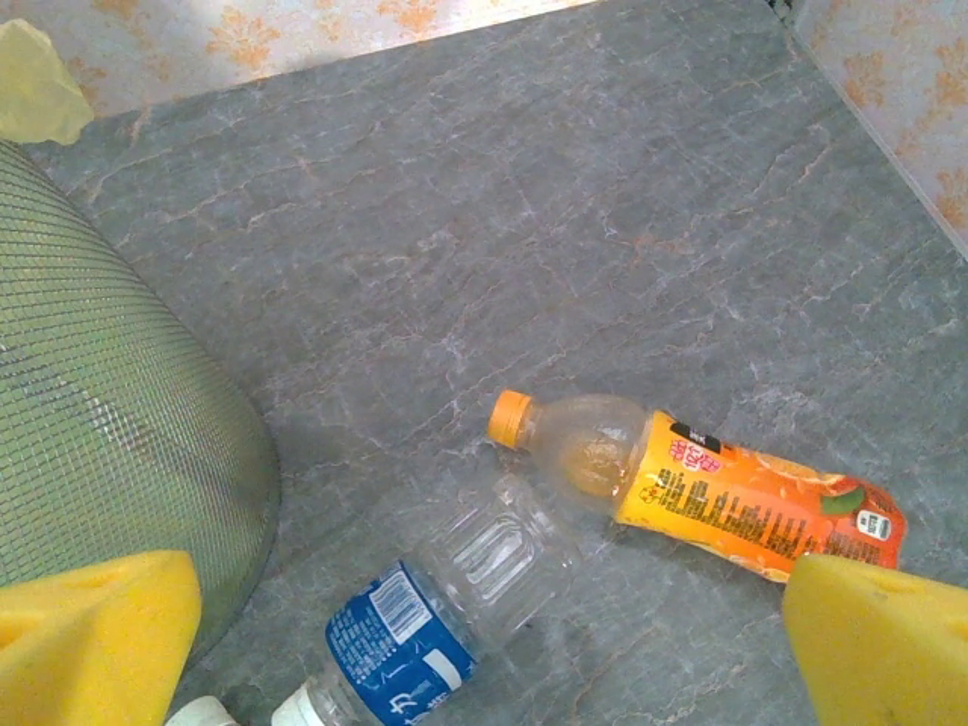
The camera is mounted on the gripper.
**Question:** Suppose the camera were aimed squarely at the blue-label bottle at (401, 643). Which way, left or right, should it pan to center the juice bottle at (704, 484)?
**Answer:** right

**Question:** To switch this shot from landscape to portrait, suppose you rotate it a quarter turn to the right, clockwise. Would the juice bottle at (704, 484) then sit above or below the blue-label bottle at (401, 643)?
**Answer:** below

